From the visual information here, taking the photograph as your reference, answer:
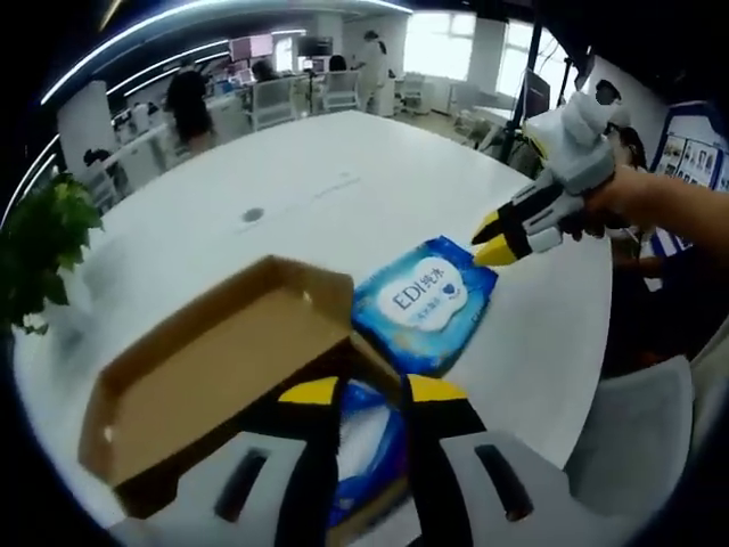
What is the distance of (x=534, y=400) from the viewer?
0.20 metres

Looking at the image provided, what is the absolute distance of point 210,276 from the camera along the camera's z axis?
292mm

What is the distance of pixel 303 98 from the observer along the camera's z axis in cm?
280.4

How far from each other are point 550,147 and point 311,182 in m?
0.43

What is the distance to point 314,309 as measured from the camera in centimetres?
20.3

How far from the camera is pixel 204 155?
0.62 m

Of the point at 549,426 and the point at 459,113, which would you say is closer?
the point at 549,426

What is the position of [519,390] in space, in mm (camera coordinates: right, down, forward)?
(165, 134, 210)

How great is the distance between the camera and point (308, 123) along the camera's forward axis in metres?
0.79

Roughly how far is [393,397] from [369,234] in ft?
0.83

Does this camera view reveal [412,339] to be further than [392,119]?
No

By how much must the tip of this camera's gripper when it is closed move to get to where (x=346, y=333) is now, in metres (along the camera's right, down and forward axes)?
(-0.016, -0.008, 0.037)

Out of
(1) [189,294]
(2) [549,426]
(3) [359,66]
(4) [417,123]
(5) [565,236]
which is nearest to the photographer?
(2) [549,426]

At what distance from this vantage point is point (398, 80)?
11.018ft

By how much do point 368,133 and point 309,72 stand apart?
3.13 m

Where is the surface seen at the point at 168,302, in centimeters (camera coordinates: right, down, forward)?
(-30.1, 4.6, 25.5)

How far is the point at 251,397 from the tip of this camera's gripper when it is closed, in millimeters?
84

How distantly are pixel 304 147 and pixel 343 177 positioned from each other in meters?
0.24

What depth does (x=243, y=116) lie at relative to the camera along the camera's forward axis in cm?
203.1

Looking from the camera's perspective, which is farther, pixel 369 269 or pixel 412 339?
pixel 369 269

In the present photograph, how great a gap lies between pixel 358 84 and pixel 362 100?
0.986 feet

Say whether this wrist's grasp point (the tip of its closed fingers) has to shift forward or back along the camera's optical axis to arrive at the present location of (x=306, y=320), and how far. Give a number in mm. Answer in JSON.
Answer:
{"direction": "forward", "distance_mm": 66}

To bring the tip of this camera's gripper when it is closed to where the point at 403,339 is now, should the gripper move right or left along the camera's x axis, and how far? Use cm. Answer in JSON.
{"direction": "right", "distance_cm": 3.0}

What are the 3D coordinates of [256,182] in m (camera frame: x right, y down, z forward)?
(-0.259, -0.196, 0.465)

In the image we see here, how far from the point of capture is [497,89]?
9.902ft

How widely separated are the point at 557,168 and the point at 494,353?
207mm

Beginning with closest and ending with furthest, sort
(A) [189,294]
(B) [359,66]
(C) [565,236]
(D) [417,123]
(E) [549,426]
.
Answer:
(E) [549,426] < (A) [189,294] < (C) [565,236] < (B) [359,66] < (D) [417,123]
